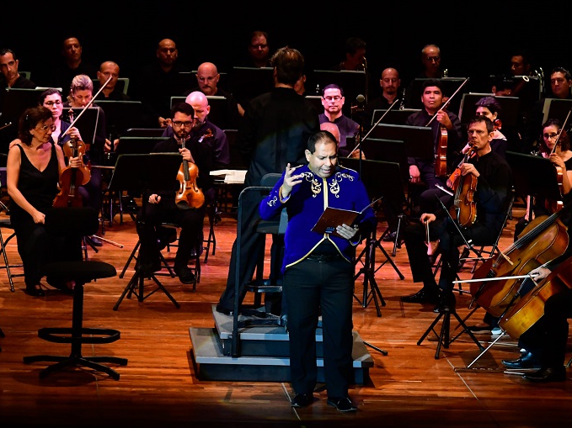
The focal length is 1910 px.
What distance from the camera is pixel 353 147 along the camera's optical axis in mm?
16304

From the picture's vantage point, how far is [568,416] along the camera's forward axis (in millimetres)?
9583

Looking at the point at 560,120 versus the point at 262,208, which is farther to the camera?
the point at 560,120

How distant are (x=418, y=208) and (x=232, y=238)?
223cm

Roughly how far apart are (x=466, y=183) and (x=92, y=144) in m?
4.17

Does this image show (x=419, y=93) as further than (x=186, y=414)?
Yes

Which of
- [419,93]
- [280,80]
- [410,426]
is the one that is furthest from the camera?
[419,93]

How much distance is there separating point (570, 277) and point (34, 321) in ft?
11.8

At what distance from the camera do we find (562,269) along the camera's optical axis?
10.4 m

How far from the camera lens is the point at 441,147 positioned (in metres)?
15.6

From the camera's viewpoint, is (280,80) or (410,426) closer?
(410,426)

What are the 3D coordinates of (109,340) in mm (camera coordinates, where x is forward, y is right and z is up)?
(10320, -953, -681)

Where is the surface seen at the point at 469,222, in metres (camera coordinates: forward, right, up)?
(13.06, 1.26, -0.06)

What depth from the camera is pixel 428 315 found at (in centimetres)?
1294

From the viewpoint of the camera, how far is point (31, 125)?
13.2 m

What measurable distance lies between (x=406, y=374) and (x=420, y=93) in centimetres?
847

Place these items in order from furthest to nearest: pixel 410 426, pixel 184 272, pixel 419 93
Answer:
pixel 419 93 → pixel 184 272 → pixel 410 426

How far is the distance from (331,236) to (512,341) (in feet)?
10.2

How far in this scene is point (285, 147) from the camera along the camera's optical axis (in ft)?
35.7

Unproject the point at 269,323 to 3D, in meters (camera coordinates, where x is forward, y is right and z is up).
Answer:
(10.66, -0.09, -0.61)

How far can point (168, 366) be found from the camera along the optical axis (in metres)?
10.6

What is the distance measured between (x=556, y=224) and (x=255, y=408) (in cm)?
226

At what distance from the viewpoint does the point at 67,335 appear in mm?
11449
